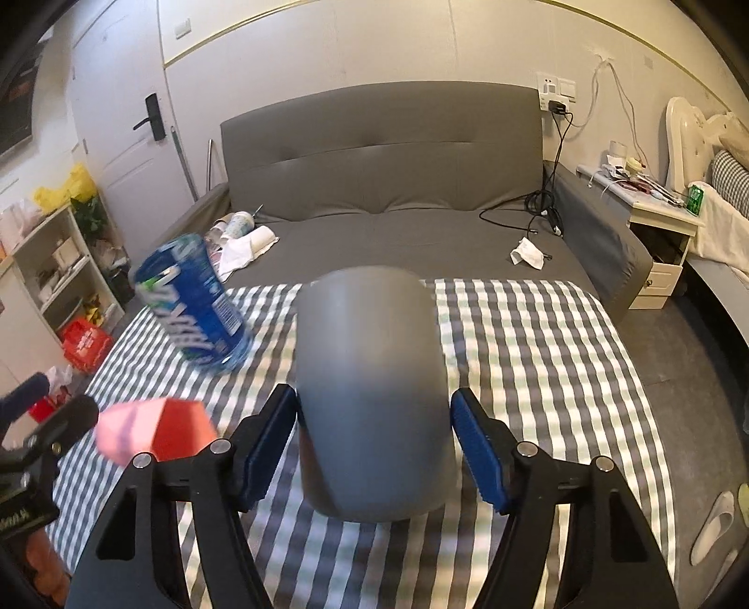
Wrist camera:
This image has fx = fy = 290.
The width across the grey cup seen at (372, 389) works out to 57 mm.
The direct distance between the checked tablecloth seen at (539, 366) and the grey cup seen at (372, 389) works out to 162 mm.
